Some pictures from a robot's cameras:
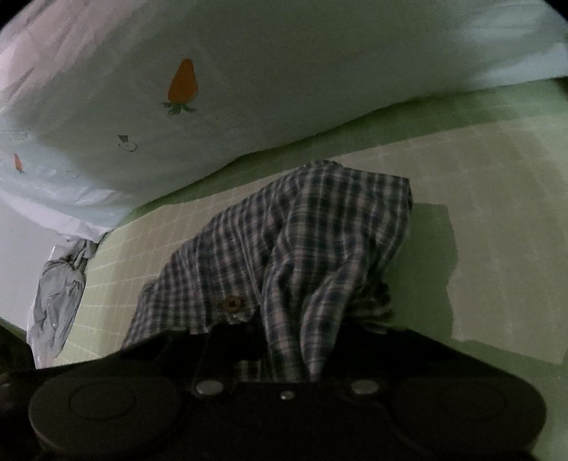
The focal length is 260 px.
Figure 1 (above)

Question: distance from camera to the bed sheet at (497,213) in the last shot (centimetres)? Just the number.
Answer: 15.0

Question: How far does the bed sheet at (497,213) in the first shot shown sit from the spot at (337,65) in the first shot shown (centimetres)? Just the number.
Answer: 18.2

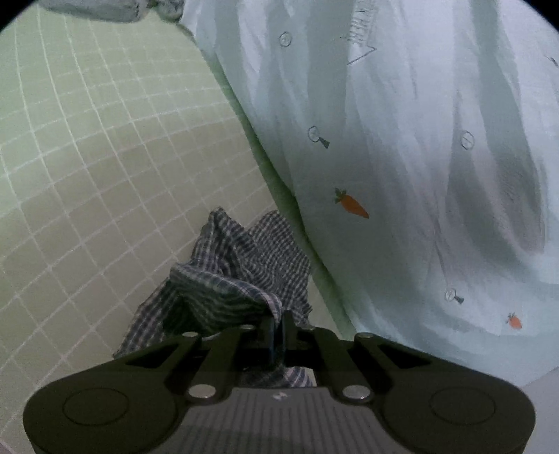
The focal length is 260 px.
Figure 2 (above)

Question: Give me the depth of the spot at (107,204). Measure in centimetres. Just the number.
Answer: 22.8

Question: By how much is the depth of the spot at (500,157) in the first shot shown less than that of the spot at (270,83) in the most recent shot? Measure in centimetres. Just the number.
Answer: 21.5

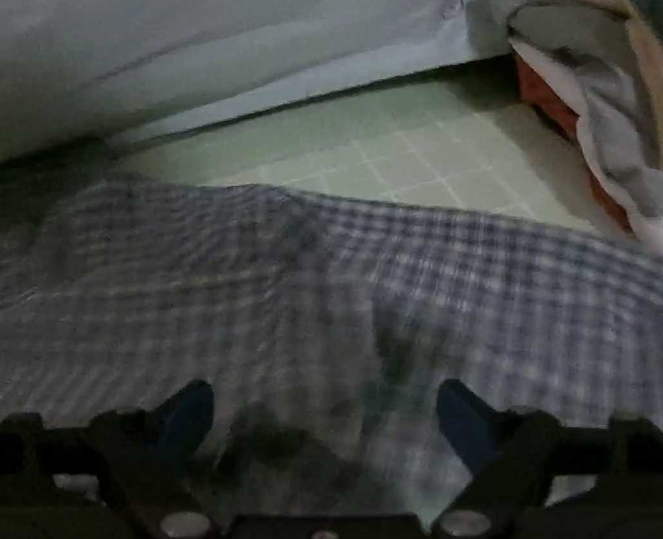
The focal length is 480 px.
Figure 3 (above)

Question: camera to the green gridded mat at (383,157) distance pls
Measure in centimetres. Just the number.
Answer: 34.6

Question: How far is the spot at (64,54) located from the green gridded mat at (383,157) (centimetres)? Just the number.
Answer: 24.9

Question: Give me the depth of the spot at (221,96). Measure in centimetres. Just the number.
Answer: 37.4

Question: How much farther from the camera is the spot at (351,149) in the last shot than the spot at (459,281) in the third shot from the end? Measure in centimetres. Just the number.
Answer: 21.1

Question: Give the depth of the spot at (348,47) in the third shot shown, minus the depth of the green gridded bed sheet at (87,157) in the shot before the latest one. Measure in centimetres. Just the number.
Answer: 15.3

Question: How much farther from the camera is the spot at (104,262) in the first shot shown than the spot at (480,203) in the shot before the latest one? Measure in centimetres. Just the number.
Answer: 15.9

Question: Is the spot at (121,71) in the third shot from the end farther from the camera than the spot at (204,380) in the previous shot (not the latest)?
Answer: yes

